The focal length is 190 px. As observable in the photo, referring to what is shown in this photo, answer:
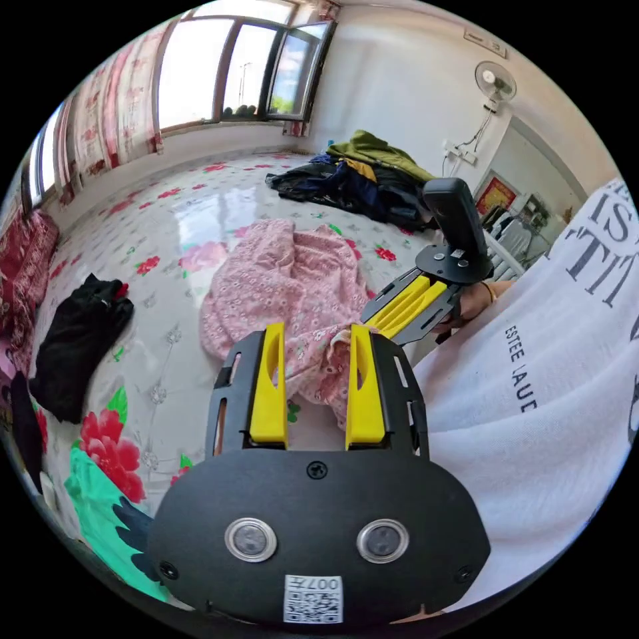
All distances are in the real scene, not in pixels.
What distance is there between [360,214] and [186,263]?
88.3 centimetres

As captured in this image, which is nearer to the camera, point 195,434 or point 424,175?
point 195,434

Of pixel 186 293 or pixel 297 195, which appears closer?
pixel 186 293

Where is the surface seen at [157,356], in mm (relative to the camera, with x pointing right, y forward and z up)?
(-392, 337, -71)

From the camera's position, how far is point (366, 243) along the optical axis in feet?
2.455

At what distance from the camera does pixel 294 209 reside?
2.702ft

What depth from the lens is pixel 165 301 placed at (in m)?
0.418

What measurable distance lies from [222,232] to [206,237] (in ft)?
0.224

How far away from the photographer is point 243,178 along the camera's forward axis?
1.033m

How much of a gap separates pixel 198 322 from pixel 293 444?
35.7 cm

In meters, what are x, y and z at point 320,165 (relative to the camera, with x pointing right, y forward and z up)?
(-0.013, 0.950, 1.048)

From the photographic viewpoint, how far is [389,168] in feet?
2.569

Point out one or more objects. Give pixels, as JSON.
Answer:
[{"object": "green shirt", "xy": [100, 526]}, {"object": "black garment", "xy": [74, 339]}, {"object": "pink floral jacket", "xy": [286, 279]}]

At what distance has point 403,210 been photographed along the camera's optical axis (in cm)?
87.8

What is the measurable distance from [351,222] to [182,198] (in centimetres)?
103.8

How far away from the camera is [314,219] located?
2.605 feet

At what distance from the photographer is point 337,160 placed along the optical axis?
889 mm

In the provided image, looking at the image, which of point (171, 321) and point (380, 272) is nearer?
point (171, 321)
